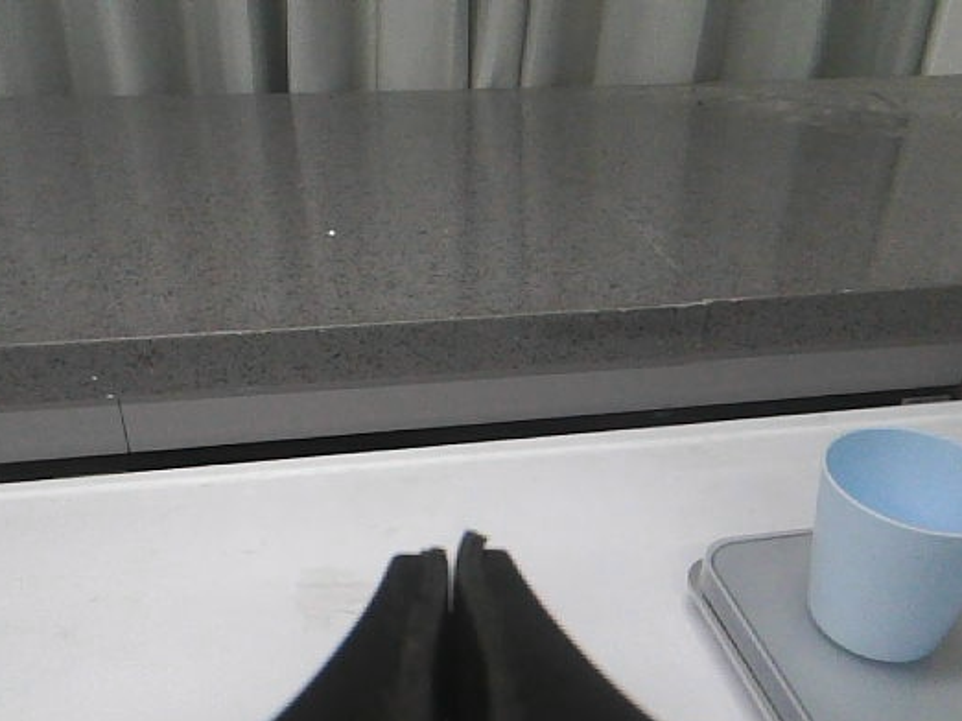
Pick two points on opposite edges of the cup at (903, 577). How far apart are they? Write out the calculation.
Real size: about 10.0 cm
Edge pixels: (888, 660), (930, 435)
Size in pixels = sqrt((930 - 888)^2 + (660 - 435)^2) = 229 px
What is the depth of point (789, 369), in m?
0.636
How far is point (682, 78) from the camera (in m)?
1.144
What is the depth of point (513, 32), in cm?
107.2
